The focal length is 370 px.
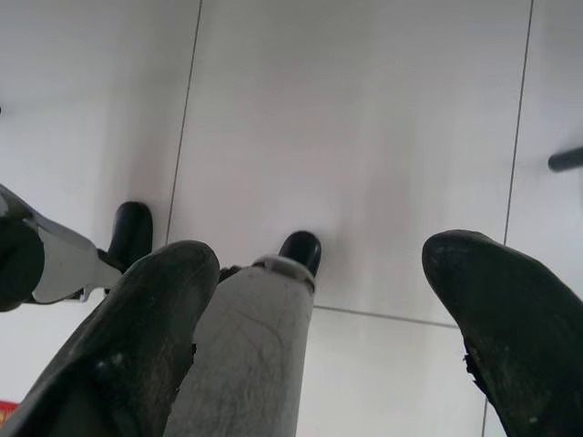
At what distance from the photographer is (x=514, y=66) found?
0.58 m

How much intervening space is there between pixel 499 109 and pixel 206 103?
47.9 centimetres

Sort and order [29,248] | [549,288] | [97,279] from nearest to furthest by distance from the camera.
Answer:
[549,288] < [29,248] < [97,279]

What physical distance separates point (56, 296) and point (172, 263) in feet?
1.31

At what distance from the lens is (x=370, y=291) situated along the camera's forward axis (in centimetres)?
57.9

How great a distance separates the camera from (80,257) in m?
0.43

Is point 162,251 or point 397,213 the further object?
point 397,213

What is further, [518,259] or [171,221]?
[171,221]

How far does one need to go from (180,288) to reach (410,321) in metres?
0.58

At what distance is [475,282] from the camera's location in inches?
3.12

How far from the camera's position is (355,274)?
0.58 m

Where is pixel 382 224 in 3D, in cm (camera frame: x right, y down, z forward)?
(14.5, 2.0, 58.7)

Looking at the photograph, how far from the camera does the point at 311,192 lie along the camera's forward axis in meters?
0.61

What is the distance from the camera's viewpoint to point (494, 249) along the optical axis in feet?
0.27

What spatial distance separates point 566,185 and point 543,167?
1.67 inches

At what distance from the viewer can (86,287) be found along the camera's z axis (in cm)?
47.2

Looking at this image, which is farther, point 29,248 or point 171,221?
point 171,221

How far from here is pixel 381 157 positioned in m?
0.60

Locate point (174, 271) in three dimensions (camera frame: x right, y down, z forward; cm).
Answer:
(-2.6, 1.3, 8.1)

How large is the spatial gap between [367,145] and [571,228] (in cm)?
33.0

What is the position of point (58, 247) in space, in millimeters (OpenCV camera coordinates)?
(-245, 37, 388)

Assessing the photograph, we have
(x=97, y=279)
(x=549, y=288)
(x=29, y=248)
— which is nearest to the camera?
(x=549, y=288)

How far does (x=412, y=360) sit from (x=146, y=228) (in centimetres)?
49.0
